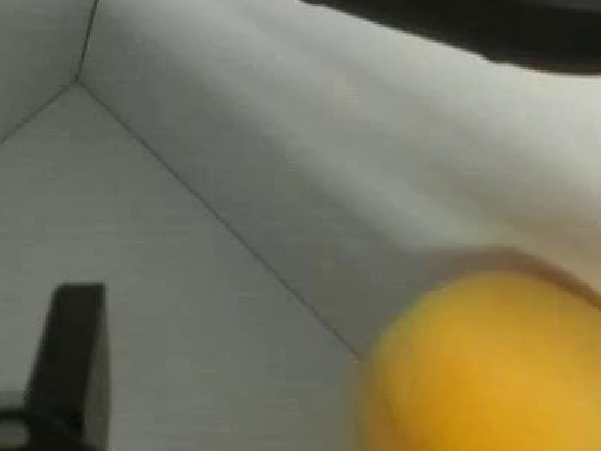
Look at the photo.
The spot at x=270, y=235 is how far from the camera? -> In camera coordinates, the spot at x=270, y=235 has a depth of 14.0 in.
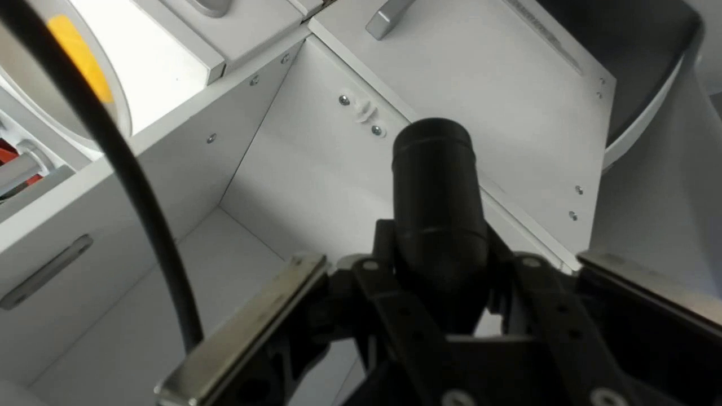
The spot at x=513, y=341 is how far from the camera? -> In camera coordinates, the spot at x=513, y=341 has a depth of 3.8 in.
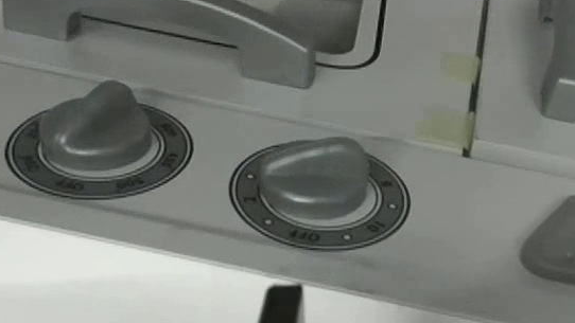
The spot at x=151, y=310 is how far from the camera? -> In camera coordinates, the spot at x=151, y=310 has a depth of 9.3 in.
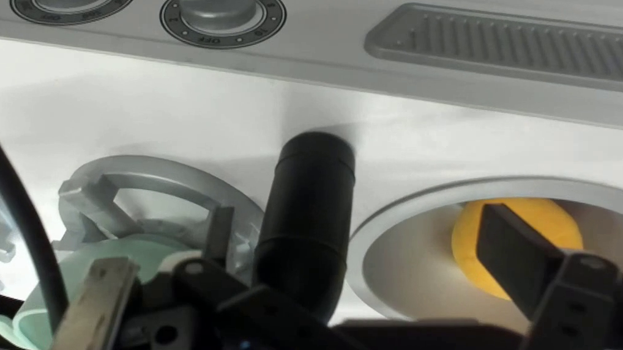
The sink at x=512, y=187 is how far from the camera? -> In camera coordinates, the sink at x=512, y=187 has a depth of 7.8 in.
